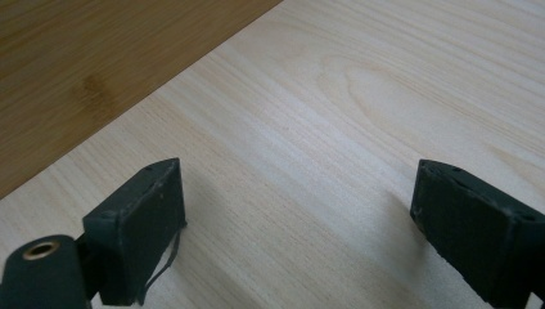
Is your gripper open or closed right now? It's open.
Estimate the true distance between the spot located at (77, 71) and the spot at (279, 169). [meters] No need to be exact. 0.08
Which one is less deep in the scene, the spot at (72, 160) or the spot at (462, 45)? spot at (72, 160)
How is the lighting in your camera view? The scene is softly lit, with faint shadows near the gripper's fingers.
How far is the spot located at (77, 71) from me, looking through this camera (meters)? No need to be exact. 0.10
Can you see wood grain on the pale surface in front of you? Yes, wood grain is visible.
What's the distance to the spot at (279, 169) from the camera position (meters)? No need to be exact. 0.11
